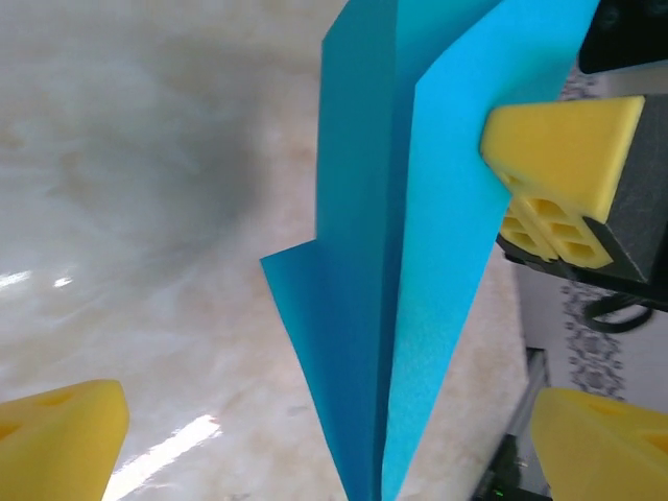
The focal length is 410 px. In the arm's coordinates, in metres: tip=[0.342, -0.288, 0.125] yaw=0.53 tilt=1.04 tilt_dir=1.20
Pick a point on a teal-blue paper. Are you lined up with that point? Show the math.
Teal-blue paper: at (516, 57)
Going straight down, the gripper lands at: (109, 359)
Gap right in the picture ≈ 0.025 m
Gap up in the picture ≈ 0.083 m
Picture right, in the arm's axes = (cos(yaw), sin(yaw)) = (cos(0.53), sin(0.53)) = (0.863, 0.506)
Picture up, in the arm's axes = (-sin(yaw), cos(yaw)) = (-0.506, 0.863)
Move = gap right * picture right + gap up * picture up = 0.025 * (0.863, 0.506) + 0.083 * (-0.506, 0.863) = (-0.020, 0.084) m
New position = tip + move = (0.342, -0.288) + (-0.020, 0.084) = (0.322, -0.204) m
Distance to move = sqrt((-0.020)^2 + 0.084^2) = 0.086 m
Lined up (within 0.02 m)? 0.086 >= 0.02, so no
